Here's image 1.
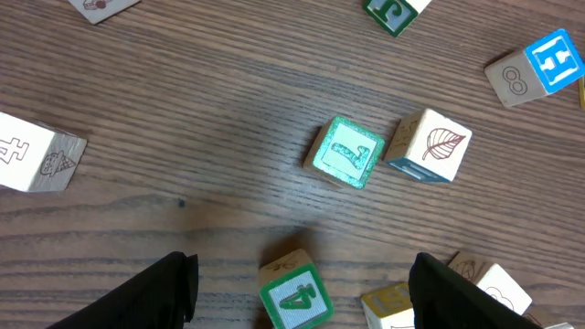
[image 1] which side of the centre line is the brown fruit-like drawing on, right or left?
left
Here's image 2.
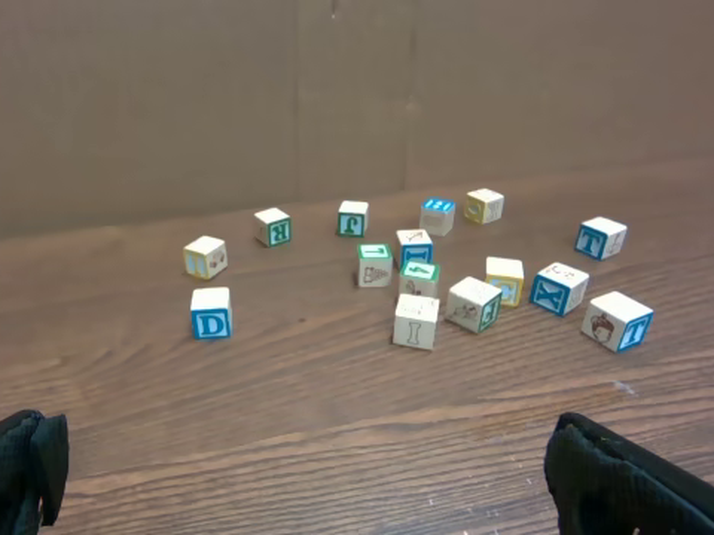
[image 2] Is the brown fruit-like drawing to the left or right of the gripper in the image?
right
